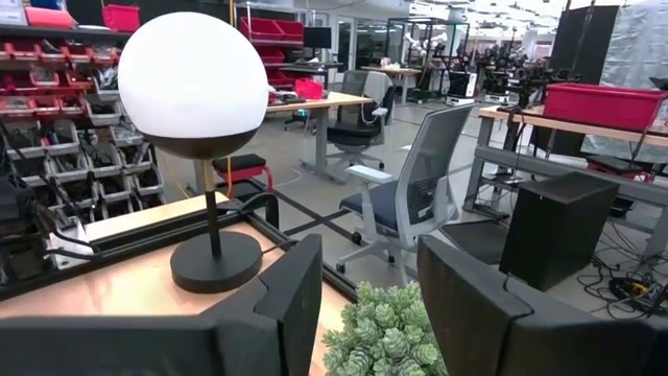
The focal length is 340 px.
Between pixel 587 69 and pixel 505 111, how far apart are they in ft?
6.97

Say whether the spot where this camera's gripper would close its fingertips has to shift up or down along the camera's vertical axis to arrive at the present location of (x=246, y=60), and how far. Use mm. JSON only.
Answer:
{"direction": "up", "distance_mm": 193}

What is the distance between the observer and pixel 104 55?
1.74 metres

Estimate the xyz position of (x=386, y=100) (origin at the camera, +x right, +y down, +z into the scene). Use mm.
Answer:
(500, -874, 3264)

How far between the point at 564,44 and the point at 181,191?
4132 millimetres

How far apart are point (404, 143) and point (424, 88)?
1845 mm

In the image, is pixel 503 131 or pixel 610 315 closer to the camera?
pixel 610 315

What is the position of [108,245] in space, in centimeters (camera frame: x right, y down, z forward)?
(-41.3, 10.0, 60.5)

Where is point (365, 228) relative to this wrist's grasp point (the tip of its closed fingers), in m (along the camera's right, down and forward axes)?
(0.144, 0.171, 1.592)

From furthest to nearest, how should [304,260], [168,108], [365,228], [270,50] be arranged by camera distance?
[270,50] → [365,228] → [168,108] → [304,260]

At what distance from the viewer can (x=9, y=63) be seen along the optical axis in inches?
60.50

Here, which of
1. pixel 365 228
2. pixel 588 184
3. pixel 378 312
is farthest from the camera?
pixel 588 184

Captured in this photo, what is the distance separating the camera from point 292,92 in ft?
9.60

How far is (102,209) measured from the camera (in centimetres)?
191.0

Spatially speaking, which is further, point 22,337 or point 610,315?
point 610,315

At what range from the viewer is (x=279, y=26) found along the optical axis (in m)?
4.80

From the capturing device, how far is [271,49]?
4812 mm

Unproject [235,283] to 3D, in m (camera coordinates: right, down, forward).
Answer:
(-0.160, 0.148, 0.535)

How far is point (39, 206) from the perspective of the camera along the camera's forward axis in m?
0.49

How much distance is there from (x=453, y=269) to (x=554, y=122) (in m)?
2.38

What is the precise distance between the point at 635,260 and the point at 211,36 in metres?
2.80

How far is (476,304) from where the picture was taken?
69 millimetres

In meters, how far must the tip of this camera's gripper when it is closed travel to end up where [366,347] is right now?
0.23

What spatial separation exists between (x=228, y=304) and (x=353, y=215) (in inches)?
97.50

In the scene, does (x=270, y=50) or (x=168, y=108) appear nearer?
(x=168, y=108)

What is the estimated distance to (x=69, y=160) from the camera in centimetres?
177.8

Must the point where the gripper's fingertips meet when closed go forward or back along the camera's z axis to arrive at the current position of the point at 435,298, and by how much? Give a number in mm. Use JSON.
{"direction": "back", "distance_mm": 20}
